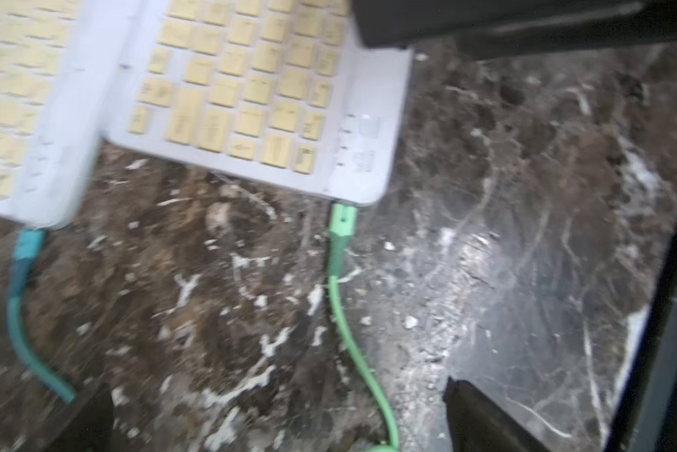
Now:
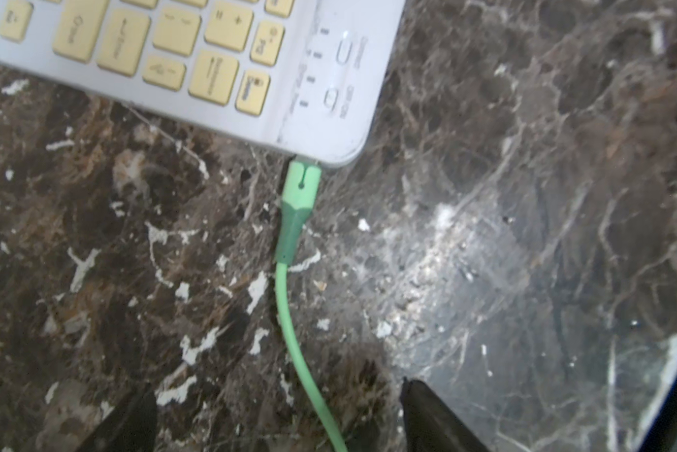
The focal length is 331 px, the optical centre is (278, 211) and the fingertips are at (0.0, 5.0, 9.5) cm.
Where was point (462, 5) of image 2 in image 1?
[444, 90]
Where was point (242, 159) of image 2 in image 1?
[298, 204]
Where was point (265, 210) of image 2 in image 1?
[316, 239]
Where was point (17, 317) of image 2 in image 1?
[140, 327]
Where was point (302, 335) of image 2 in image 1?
[352, 330]
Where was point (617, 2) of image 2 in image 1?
[552, 82]
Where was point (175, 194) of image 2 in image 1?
[251, 232]
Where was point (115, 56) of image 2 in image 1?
[209, 140]
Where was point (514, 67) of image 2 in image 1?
[485, 130]
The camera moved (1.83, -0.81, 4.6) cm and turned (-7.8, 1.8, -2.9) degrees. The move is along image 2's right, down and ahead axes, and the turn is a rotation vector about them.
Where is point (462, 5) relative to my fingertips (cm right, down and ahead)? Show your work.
Match in image 1: (444, 90)
Lens distortion: small
With the camera's turn undone = (444, 90) rotated by (7.8, -1.8, 2.9) degrees = (448, 47)
Shift in y = 47 - 5 = 42 px
Pixels from centre = 47 - 211 = -164 px
Depth = (focal length · move down - pixels from centre · move ahead) / shift = (331 · (-0.81) - (-164) · 4.6) / 42 = (-268.11 - (-754.4)) / 42 = 486.29 / 42 = 11.6 cm
Right of the camera ≈ 6.5 cm
Down from the camera ≈ -6.8 cm
Offset = (right, down, depth) - fingertips = (6.5, -6.8, 11.6) - (0.0, 5.0, 9.5) = (6.5, -11.8, 2.1) cm
Would closing now pinch that exact spot? no
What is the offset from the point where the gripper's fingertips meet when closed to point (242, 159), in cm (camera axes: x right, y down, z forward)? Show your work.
Match in image 1: (298, 204)
Lens distortion: small
With the camera's turn undone = (298, 204) rotated by (7.8, -1.8, 2.9) degrees = (289, 159)
Shift in x = 289 - 242 = 47 px
Pixels from centre = 289 - 278 = 11 px
Depth = (focal length · move right - pixels from centre · move ahead) / shift = (331 · 1.83 - 11 · 4.6) / 47 = (605.73 - 50.6) / 47 = 555.13 / 47 = 11.8 cm
Right of the camera ≈ -1.3 cm
Down from the camera ≈ -1.7 cm
Offset = (right, down, depth) - fingertips = (-1.3, -1.7, 11.8) - (0.0, 5.0, 9.5) = (-1.3, -6.7, 2.3) cm
Would closing now pinch that exact spot? no
